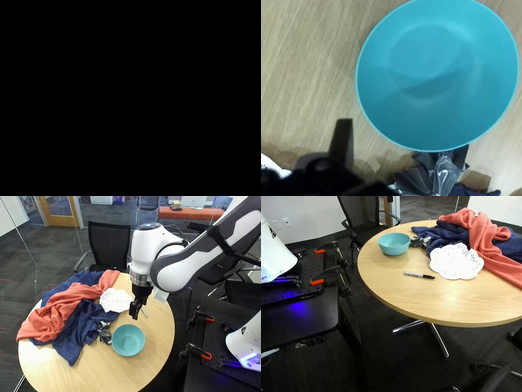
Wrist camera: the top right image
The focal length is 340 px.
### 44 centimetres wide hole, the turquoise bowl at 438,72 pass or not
yep

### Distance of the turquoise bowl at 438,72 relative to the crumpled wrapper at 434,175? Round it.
The distance is about 14 centimetres.

